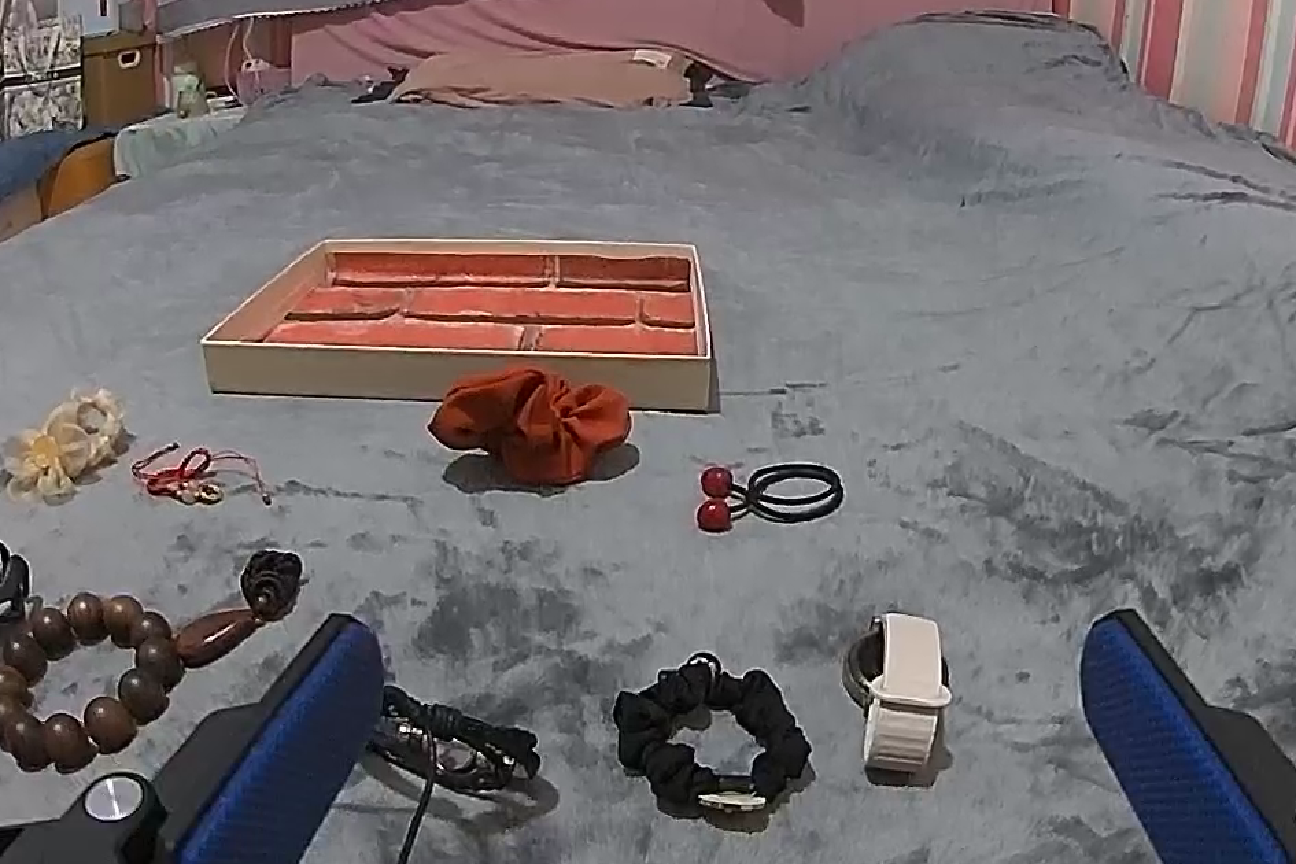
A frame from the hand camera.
Figure out whether the black scrunchie located at (712,741) or the bedspread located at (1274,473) is nearer the camera. Answer: The black scrunchie is the nearer one.
How much does the rust scrunchie located at (534,425) measure along its longest side in cm? Round it. Answer: Roughly 9 centimetres.
Please determine how far apart the rust scrunchie located at (534,425) and the white watch located at (904,693) are. In cm, please. Round it. Answer: Roughly 22 centimetres in a straight line.
Distance between the bedspread and the black scrunchie located at (712,741) please
In cm, please. Round it. Answer: 36 centimetres or so.
